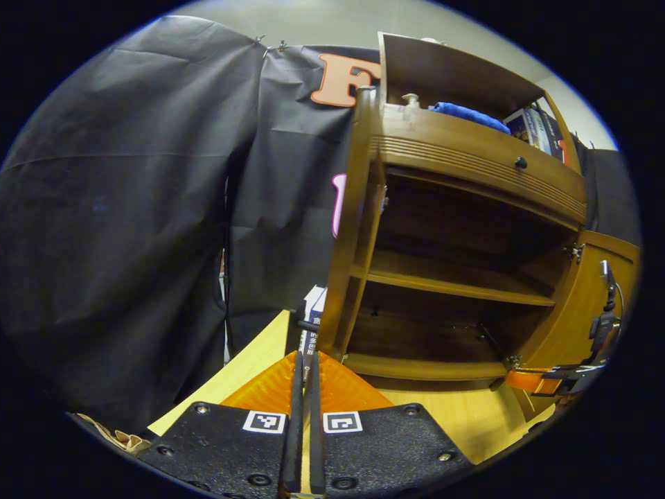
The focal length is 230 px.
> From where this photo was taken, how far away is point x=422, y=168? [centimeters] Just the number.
32.5
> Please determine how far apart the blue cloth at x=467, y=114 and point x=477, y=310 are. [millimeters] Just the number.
733
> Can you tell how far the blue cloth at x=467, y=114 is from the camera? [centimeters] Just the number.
32.2
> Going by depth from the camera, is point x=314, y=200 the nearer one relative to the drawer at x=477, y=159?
No.
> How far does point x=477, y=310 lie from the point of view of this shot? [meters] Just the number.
0.687
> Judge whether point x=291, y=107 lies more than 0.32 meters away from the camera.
Yes.
